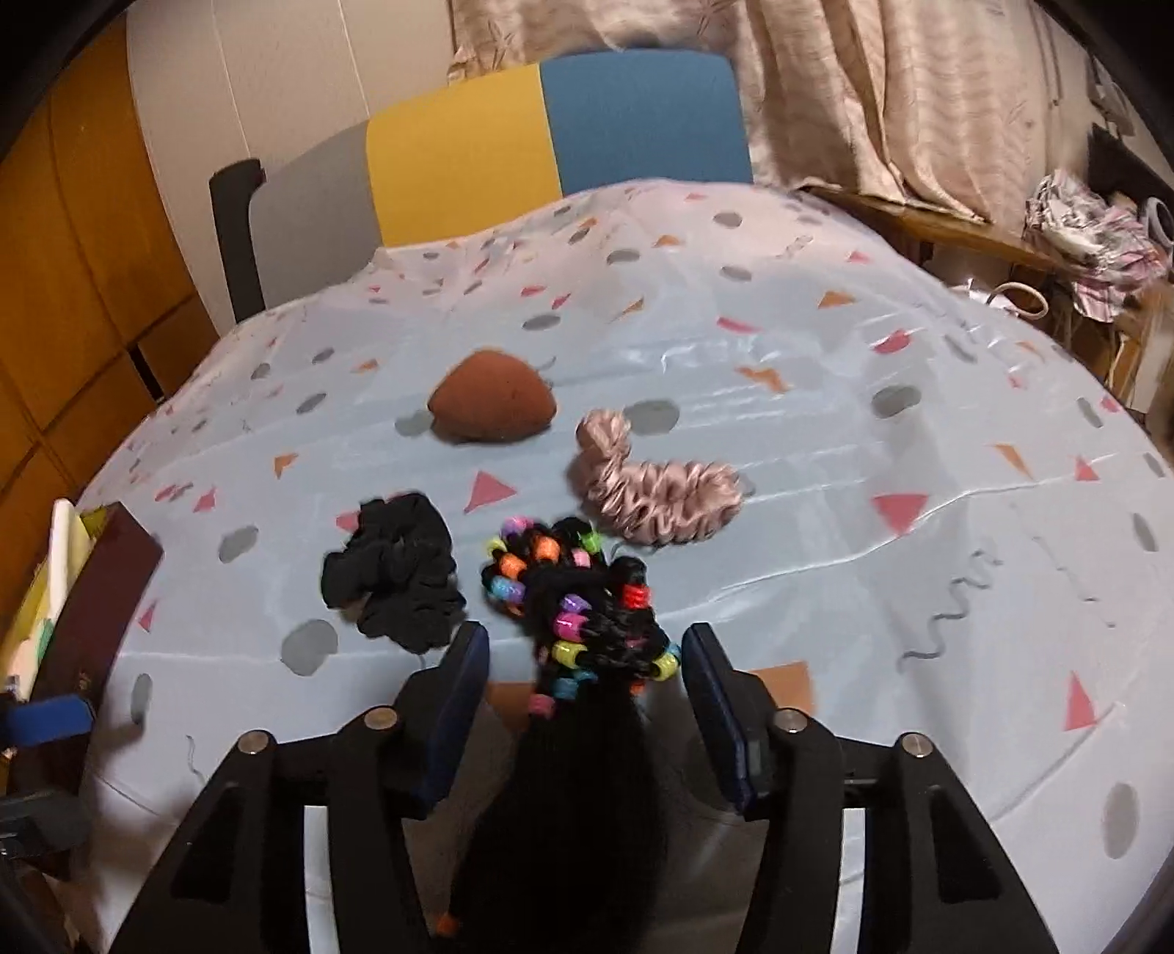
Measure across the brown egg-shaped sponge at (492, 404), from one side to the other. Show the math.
True size ~ 4.9 cm
Edges: (492, 348), (492, 443)
Size in pixels = 443 - 348 = 95 px
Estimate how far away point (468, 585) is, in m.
0.17
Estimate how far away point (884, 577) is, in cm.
14.0
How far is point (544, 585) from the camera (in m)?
0.12
